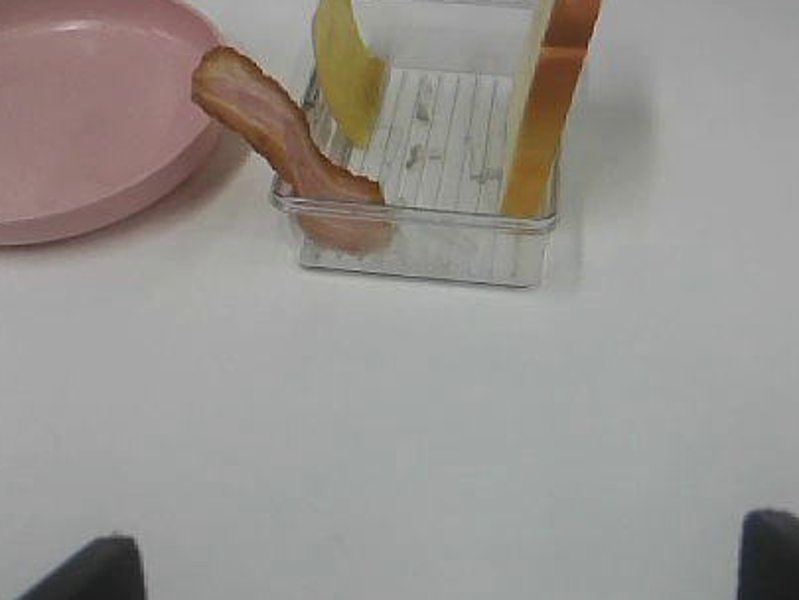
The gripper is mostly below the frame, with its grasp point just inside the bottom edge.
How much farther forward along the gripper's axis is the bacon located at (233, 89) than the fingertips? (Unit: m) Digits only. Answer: 0.357
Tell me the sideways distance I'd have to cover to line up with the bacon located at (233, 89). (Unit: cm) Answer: left: 8.0
